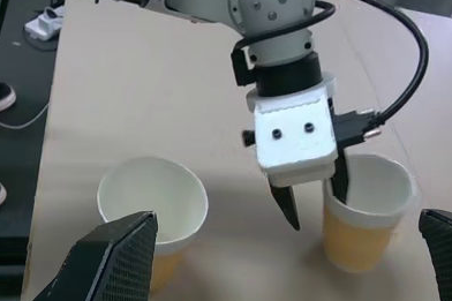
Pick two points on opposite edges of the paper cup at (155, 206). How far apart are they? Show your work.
Real span ≈ 7.2 cm
Endpoints: (126, 162), (184, 249)
Span in the image = √((184 − 126)² + (249 − 162)²) = 105 px
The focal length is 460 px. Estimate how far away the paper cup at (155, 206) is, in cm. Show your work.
Distance = focal length × real span ÷ span in the image = 460 × 7.2 ÷ 105 = 31.5 cm
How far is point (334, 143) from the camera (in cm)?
26.8
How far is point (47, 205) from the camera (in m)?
0.369
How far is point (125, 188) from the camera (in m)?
0.324
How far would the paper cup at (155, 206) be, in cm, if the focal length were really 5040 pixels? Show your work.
Distance = focal length × real span ÷ span in the image = 5040 × 7.2 ÷ 105 = 345.6 cm
